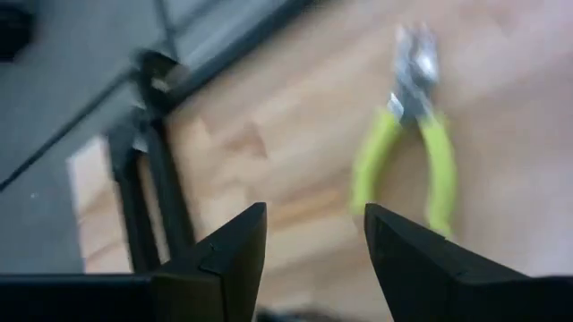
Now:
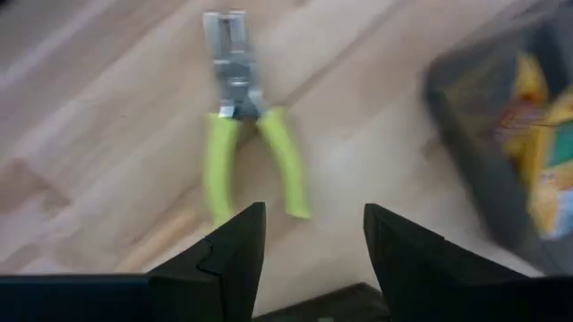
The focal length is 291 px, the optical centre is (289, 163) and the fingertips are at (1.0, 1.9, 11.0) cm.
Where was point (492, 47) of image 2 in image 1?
out of view
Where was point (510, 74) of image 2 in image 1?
out of view
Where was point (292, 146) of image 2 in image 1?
[450, 157]
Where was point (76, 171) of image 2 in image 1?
[278, 137]
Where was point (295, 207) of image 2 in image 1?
[433, 213]
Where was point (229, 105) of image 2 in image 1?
[399, 105]
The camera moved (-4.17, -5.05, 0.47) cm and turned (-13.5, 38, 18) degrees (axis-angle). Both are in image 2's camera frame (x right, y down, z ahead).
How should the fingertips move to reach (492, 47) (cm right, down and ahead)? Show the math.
In image 1: out of view, so can't triangulate
Estimated depth ≈ 17.8 cm
Right of the camera ≈ 12.6 cm
Down from the camera ≈ -7.2 cm
From the fingertips = (right, down, depth) - fingertips = (12.6, -7.2, 17.8) - (1.0, 1.9, 11.0) = (11.6, -9.1, 6.8) cm
Between the fingers? no
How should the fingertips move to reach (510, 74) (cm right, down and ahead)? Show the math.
In image 1: out of view, so can't triangulate
Estimated depth ≈ 18.0 cm
Right of the camera ≈ 13.9 cm
Down from the camera ≈ -5.6 cm
From the fingertips = (right, down, depth) - fingertips = (13.9, -5.6, 18.0) - (1.0, 1.9, 11.0) = (12.9, -7.5, 7.0) cm
Between the fingers? no
